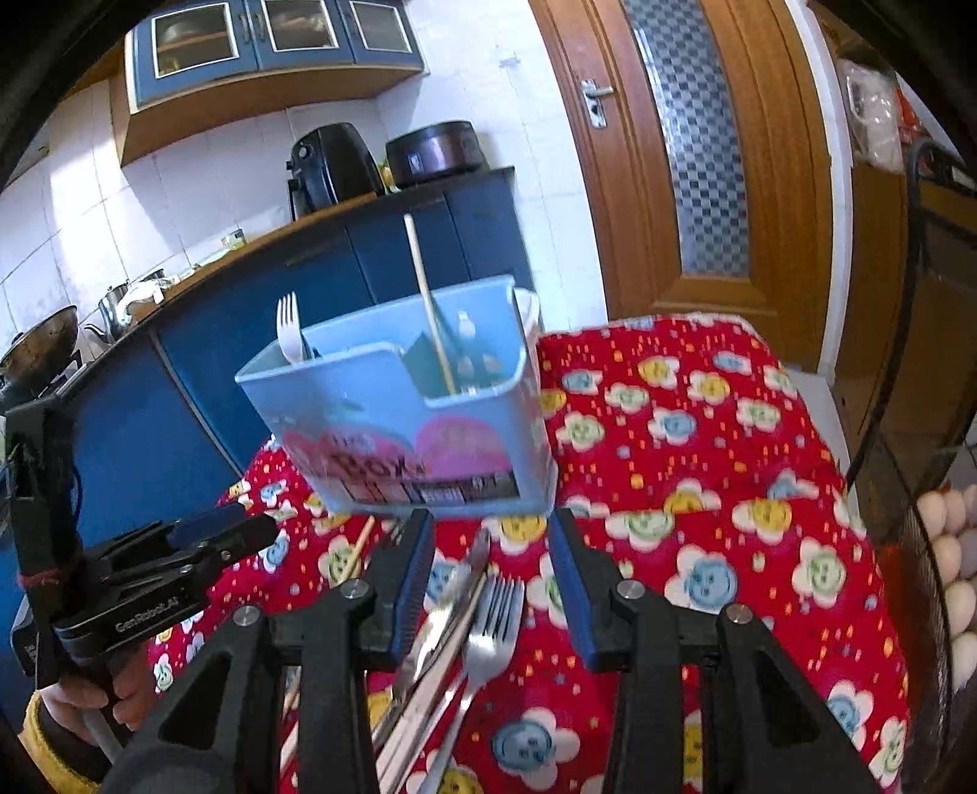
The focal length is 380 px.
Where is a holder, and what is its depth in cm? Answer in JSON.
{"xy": [397, 421], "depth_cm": 19.1}
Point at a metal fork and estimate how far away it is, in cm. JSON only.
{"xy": [494, 617], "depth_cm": 18.0}
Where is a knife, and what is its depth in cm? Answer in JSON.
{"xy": [451, 604], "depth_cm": 19.2}
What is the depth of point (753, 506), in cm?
17.3
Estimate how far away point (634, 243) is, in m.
1.104
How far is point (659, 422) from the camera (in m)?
0.273
